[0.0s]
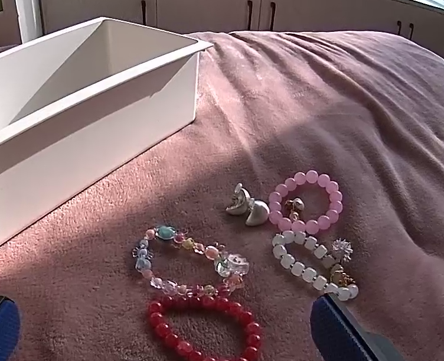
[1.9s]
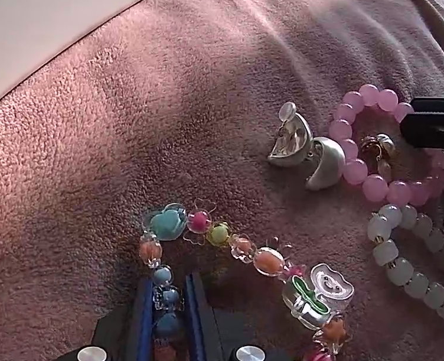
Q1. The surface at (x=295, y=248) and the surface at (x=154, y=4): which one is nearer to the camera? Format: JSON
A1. {"result": "surface at (x=295, y=248)"}

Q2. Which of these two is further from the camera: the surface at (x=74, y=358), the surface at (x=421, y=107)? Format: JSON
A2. {"result": "surface at (x=421, y=107)"}

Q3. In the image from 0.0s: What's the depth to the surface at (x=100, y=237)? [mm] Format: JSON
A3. {"result_mm": 277}

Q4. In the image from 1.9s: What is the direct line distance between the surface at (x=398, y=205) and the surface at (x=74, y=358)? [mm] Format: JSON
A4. {"result_mm": 142}

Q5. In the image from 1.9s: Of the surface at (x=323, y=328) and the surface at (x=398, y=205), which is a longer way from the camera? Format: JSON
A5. {"result": "surface at (x=398, y=205)"}

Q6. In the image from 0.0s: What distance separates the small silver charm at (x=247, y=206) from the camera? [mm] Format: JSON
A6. {"result_mm": 319}

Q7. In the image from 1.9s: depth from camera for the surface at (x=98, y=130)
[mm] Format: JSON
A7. {"result_mm": 138}

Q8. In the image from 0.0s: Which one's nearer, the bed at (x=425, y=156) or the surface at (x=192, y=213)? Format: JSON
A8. {"result": "surface at (x=192, y=213)"}

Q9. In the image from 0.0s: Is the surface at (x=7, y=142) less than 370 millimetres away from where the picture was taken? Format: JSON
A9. {"result": true}

